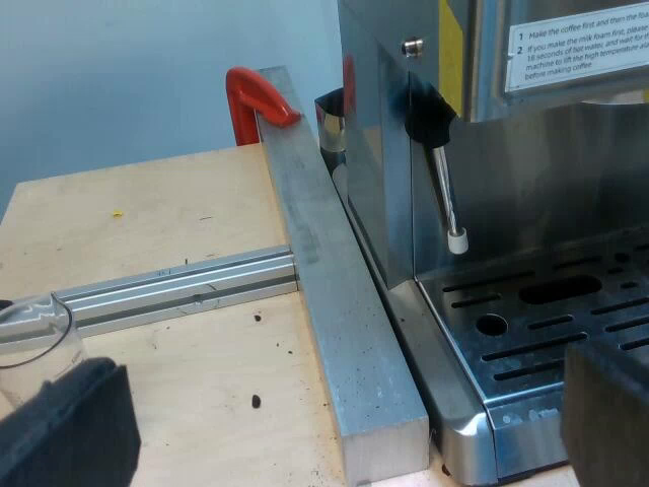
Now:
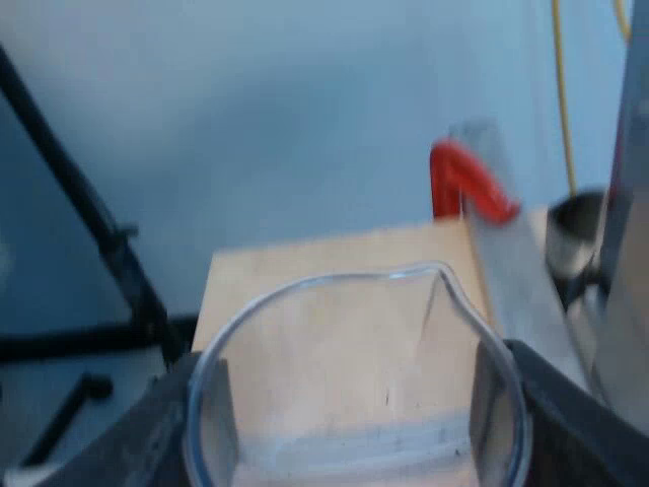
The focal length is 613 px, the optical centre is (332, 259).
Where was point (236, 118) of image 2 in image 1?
[57, 104]
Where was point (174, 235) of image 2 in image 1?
out of view
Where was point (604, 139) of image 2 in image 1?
hidden
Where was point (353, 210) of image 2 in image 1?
hidden
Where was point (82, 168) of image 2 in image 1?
out of view
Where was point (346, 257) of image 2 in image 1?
[152, 175]
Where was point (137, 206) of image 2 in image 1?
out of view
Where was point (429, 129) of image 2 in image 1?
hidden
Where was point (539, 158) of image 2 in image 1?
hidden
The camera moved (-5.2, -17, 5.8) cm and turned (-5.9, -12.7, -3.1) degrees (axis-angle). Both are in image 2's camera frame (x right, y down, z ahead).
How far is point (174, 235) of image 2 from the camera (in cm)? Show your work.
Same point in image 1: out of view, so can't triangulate
Depth by eye ≈ 135.2 cm
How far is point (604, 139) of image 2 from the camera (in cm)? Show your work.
Same point in image 1: hidden, so can't triangulate
Depth by eye ≈ 113.4 cm
